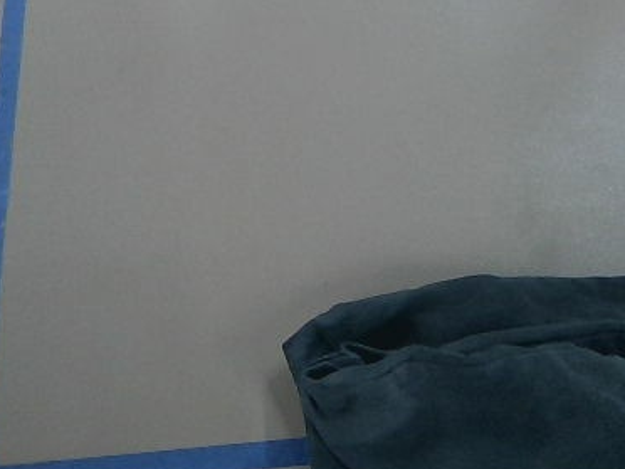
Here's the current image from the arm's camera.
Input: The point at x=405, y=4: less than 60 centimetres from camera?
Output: Yep.
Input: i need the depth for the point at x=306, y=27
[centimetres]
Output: Its depth is about 37.1 centimetres.
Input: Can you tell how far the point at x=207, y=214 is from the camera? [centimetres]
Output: Approximately 33.5 centimetres.
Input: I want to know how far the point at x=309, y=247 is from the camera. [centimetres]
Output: Depth: 33.0 centimetres.
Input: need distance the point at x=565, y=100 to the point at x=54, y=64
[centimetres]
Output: Best guess: 23.6 centimetres.
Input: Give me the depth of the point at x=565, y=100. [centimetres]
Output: 35.8 centimetres or so.
